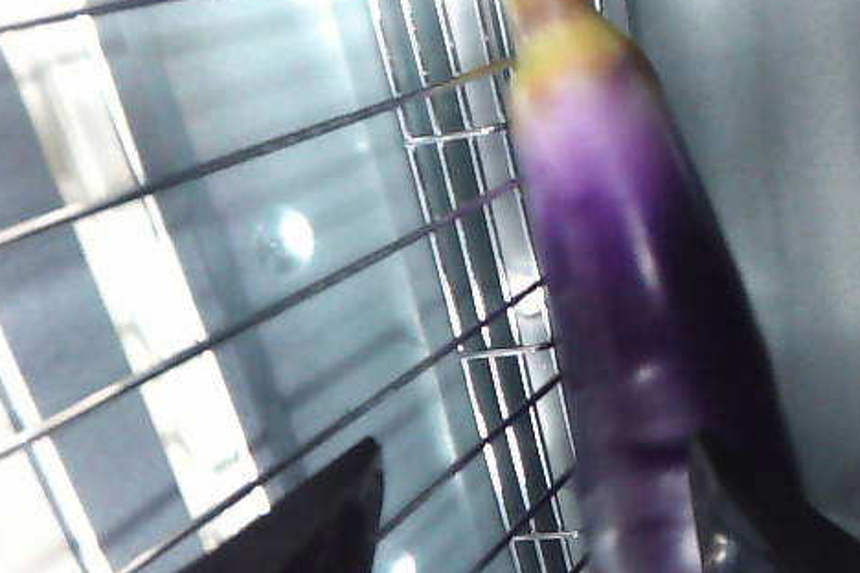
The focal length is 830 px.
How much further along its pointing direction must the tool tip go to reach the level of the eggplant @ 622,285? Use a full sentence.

Along the tool axis, the eggplant @ 622,285 sits beyond the tool tip by 1.8 centimetres.

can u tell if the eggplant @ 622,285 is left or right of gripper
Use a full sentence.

To line up with the eggplant @ 622,285, the gripper must shift right.

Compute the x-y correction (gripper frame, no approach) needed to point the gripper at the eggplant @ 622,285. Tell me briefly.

It's 1.3 centimetres right and 2.1 centimetres up.

